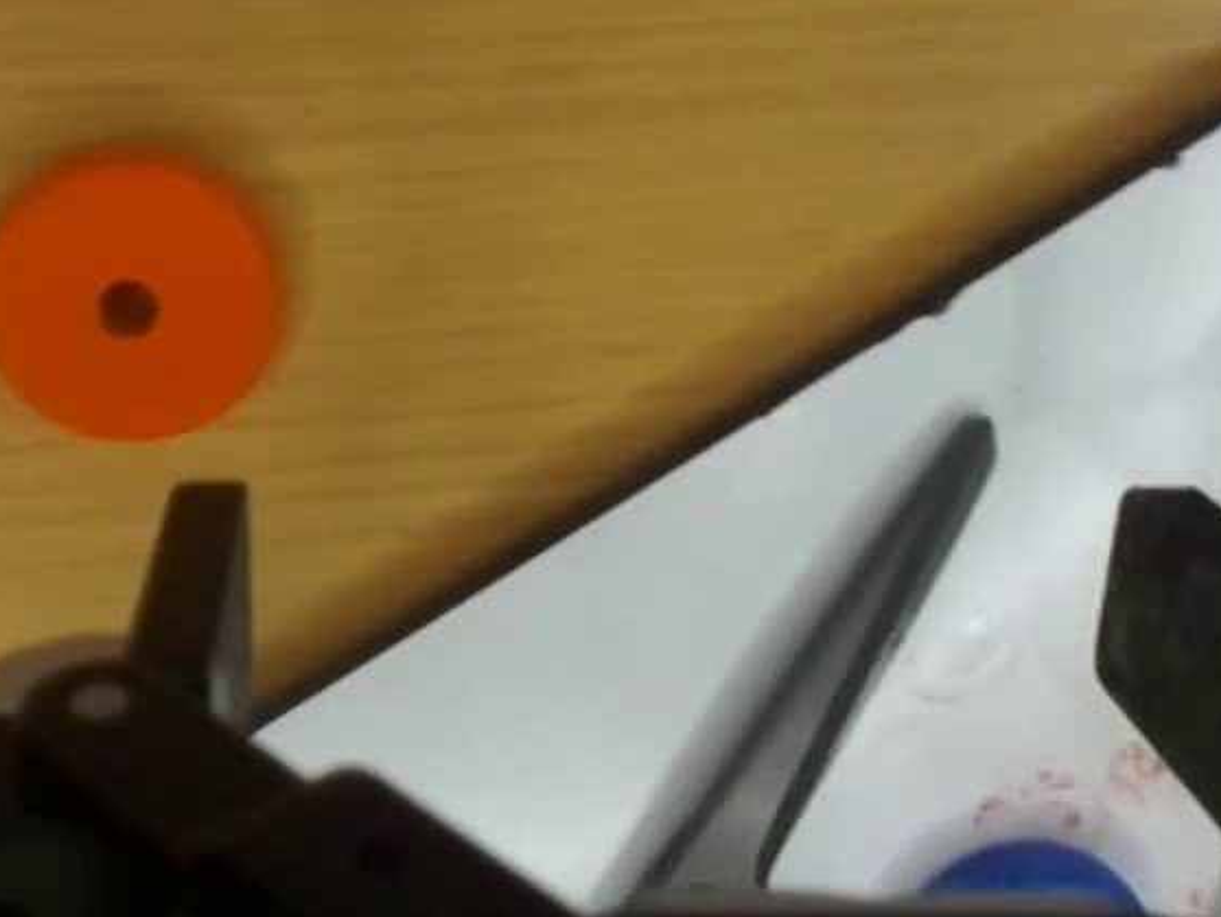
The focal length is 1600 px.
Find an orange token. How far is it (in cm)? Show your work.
Position in the image: (125, 274)
Opposite edges: (129, 154), (129, 438)
Apparent size = 438 - 154 = 284 px
Real size: about 3.5 cm
Distance from the camera = focal length * real size / apparent size = 1600 * 3.5 / 284 = 19.7 cm
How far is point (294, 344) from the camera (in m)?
0.205
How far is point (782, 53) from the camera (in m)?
0.200
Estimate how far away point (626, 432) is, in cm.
21.5
